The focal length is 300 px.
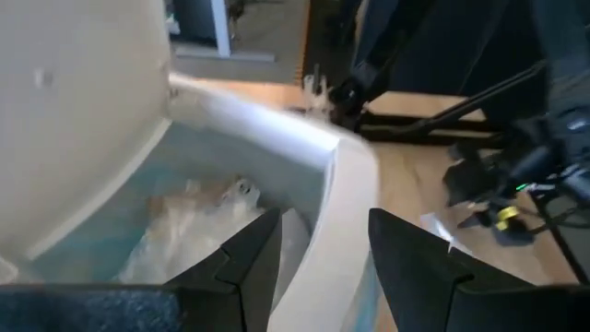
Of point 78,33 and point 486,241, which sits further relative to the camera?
point 486,241

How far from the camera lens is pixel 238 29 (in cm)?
250.5

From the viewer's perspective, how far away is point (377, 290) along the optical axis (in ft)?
0.639

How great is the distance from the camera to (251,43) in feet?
7.823

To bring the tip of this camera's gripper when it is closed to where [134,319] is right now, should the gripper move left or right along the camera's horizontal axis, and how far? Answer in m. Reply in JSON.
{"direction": "left", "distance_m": 0.030}

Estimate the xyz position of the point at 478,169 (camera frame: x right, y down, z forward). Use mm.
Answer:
(276, 1, 449)

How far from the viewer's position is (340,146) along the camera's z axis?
0.202m

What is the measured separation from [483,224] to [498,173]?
0.084m

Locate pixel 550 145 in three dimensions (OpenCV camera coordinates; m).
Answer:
(0.315, -0.029, 0.366)

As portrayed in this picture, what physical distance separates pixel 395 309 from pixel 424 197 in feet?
1.733

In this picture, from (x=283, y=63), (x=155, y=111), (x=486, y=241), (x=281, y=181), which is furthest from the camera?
(x=283, y=63)

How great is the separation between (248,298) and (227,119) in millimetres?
200

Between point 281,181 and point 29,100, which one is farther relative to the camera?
point 281,181

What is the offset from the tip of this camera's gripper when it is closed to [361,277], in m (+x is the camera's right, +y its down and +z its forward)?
(0.022, 0.034, 0.037)

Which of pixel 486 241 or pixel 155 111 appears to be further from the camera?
pixel 486 241

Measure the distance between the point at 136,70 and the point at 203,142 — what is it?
0.085m

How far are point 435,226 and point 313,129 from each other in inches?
16.01

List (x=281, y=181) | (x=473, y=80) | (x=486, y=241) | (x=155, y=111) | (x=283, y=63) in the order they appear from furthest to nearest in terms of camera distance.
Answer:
(x=283, y=63) → (x=473, y=80) → (x=486, y=241) → (x=281, y=181) → (x=155, y=111)

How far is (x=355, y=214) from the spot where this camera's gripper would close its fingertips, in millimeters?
64

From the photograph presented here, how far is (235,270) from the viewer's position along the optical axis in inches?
2.43

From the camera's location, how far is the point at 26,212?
0.166m

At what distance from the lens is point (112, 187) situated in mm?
215

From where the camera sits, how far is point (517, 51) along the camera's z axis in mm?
1314

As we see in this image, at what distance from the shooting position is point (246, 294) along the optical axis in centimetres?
6.0

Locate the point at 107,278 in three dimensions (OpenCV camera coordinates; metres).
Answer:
(-0.156, 0.090, 0.243)

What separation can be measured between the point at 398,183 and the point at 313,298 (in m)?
0.486

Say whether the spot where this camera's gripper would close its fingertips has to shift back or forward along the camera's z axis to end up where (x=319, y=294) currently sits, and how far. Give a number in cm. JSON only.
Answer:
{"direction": "forward", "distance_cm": 2.9}
